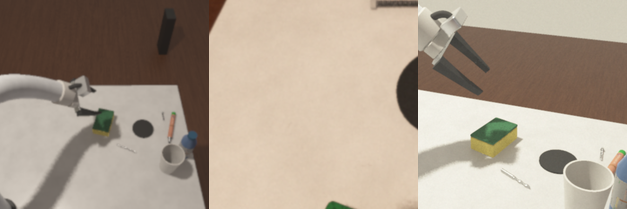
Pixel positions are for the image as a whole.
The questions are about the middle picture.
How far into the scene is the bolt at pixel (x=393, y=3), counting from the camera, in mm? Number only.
400
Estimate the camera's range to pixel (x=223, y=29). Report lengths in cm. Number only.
44.1
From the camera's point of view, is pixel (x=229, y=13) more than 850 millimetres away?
no
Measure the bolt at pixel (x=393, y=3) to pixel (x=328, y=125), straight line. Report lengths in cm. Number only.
13.0
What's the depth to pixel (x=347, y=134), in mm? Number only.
338
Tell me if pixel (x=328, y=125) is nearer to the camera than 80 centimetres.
yes
